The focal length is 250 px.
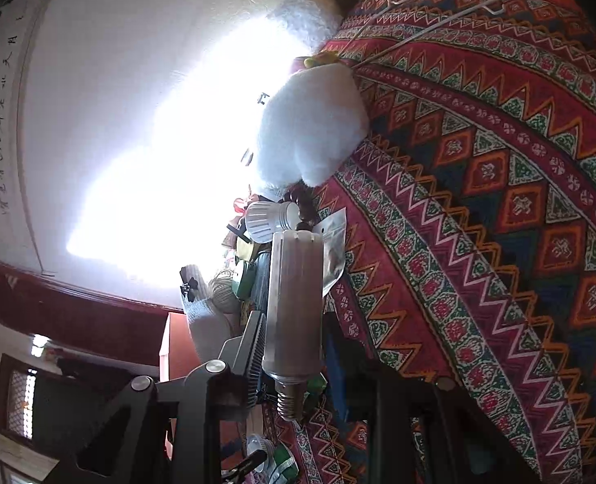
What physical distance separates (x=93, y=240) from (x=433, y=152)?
98.8cm

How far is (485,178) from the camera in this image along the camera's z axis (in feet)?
0.362

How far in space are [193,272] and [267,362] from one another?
32.8 centimetres

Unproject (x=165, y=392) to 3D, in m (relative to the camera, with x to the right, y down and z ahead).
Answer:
(-0.043, 0.048, 0.062)

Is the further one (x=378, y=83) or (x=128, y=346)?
(x=128, y=346)

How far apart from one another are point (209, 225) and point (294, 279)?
28.70 inches

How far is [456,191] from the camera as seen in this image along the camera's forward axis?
12.8 cm

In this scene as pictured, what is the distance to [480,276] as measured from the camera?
0.105 m

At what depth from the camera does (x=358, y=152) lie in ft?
0.726

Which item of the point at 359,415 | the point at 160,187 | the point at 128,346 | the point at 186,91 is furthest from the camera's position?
the point at 128,346

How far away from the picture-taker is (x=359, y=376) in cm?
7.3

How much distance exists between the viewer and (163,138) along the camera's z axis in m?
0.548

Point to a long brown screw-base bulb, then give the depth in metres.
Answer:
[294,303], 0.111 metres

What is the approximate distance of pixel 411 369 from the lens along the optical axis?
12.4 cm

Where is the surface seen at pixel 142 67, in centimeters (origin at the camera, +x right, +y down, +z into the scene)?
(-36.2, -42.1, 40.1)

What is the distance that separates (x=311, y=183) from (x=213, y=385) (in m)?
0.222

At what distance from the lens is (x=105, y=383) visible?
1.264m
